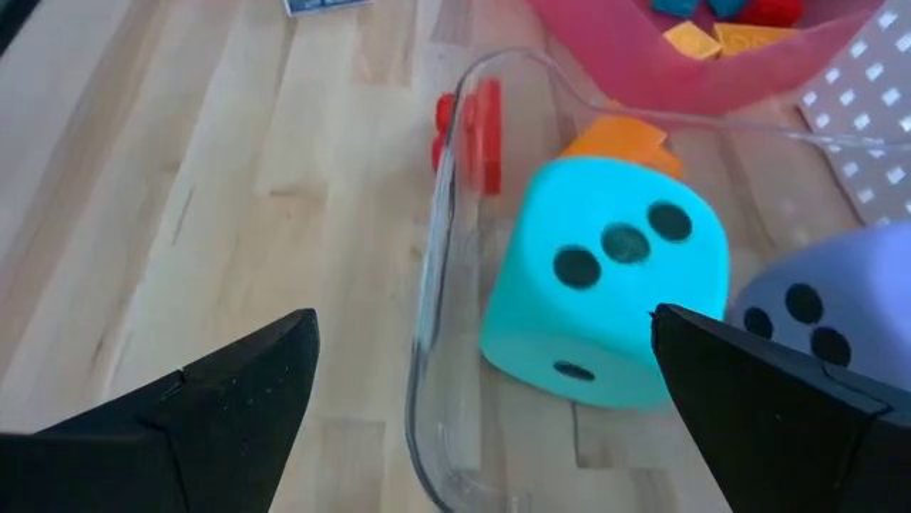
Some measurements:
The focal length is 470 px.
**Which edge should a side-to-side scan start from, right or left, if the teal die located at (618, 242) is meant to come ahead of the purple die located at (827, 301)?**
left

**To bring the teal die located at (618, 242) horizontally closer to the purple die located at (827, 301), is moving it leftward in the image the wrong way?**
yes

